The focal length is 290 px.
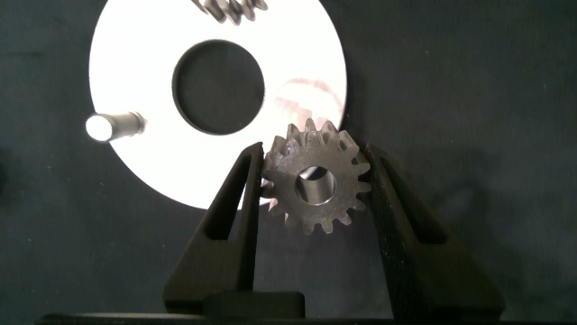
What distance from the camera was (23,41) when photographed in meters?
0.158

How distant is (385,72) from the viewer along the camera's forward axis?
0.163m

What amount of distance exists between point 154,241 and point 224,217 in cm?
12.0

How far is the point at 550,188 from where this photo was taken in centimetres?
17.9

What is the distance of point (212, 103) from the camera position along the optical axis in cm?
16.4

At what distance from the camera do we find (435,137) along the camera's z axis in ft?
0.562

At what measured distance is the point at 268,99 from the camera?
0.159m

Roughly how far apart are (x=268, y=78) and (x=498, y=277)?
19.6 cm

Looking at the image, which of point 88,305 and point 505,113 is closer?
point 505,113

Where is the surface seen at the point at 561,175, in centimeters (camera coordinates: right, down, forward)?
(16.7, 0.8, 17.7)

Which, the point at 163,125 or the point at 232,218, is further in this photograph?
the point at 163,125

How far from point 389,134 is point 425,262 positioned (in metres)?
0.110

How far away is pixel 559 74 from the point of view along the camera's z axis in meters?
0.164

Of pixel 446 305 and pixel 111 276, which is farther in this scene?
pixel 111 276

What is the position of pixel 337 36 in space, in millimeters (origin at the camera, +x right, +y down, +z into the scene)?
(26, -66, 153)

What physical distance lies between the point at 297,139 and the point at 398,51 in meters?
0.097

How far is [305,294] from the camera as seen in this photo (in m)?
0.193

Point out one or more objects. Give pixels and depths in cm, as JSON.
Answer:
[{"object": "white carrier disc", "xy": [135, 54], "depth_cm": 15.4}]
